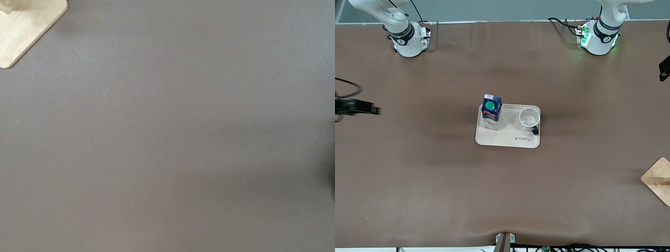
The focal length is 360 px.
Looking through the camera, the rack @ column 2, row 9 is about 56cm away.
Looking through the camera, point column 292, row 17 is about 61cm away.
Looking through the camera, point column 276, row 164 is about 64cm away.
